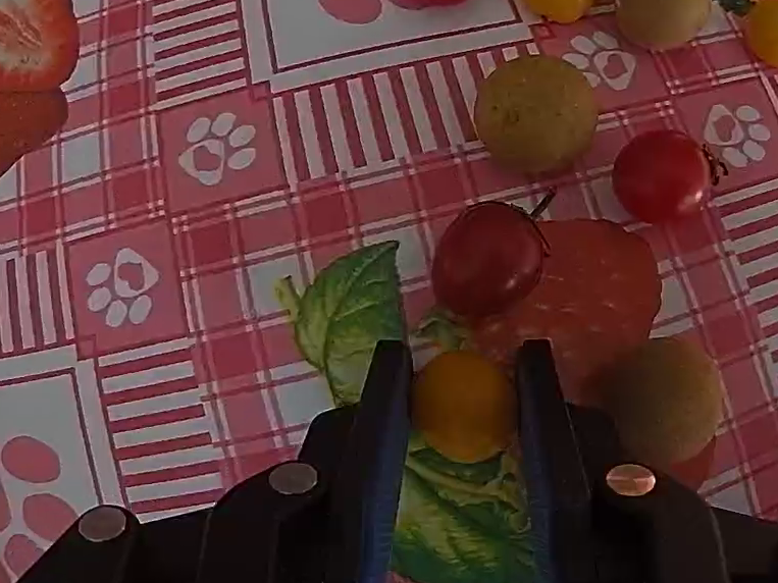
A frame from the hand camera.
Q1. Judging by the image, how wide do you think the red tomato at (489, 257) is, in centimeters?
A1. Around 2.1 centimeters across.

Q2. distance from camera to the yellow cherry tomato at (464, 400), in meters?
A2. 0.112 meters from the camera.

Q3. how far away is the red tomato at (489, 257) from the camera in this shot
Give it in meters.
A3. The red tomato at (489, 257) sits about 0.122 meters away.

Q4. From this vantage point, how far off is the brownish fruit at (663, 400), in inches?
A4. The depth is 4.4 inches.

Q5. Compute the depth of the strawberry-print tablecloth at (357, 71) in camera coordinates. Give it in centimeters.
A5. Looks like 15.1 centimeters.

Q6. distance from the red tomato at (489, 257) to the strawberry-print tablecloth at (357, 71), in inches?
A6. Approximately 2.4 inches.

